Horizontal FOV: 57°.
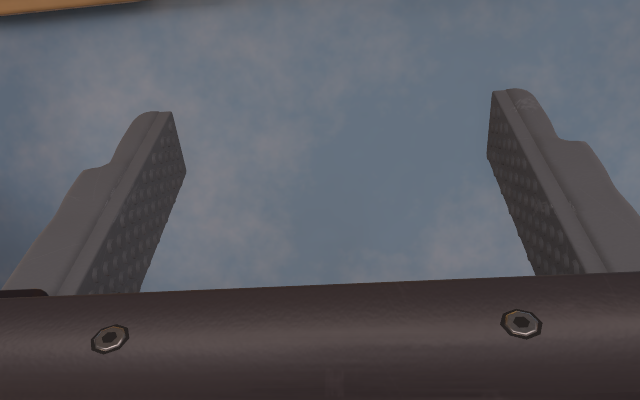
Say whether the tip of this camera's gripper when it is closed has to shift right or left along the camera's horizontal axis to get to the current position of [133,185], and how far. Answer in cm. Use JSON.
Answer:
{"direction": "left", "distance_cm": 4.4}

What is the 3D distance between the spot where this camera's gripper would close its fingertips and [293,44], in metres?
0.086

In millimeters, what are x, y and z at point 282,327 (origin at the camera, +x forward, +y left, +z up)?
(73, 5, -16)

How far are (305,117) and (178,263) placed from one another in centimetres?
8.8

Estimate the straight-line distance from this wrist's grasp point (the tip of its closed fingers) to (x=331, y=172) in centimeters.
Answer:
8.7

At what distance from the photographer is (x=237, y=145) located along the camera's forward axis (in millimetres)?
248

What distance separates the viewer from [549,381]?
6.3 cm

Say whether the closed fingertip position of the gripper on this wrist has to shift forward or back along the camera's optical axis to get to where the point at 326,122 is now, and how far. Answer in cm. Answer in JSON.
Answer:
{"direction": "forward", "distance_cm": 8.1}

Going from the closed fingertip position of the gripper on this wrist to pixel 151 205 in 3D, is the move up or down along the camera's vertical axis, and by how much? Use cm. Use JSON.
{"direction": "down", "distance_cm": 2.0}

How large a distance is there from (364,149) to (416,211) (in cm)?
3.5

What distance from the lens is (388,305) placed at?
75mm

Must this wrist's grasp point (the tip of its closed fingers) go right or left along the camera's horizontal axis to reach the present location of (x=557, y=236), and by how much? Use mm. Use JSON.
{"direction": "right", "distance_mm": 40}

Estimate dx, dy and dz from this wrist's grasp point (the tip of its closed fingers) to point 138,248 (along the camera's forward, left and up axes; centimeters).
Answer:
(-3.2, 4.3, -2.9)

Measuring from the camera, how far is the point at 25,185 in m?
0.258

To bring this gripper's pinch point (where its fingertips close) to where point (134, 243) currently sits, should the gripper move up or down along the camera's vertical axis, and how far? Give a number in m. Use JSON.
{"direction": "down", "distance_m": 0.028}

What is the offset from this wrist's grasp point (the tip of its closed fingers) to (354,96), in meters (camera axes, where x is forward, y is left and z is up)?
(0.077, -0.011, 0.024)

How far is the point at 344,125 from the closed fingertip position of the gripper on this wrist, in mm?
82

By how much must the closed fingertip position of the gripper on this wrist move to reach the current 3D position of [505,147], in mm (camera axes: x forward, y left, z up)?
(-20, -42, -6)

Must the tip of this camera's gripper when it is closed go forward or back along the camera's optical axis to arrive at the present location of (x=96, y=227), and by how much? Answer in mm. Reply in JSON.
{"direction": "back", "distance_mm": 46}

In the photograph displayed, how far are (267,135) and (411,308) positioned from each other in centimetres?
18.0
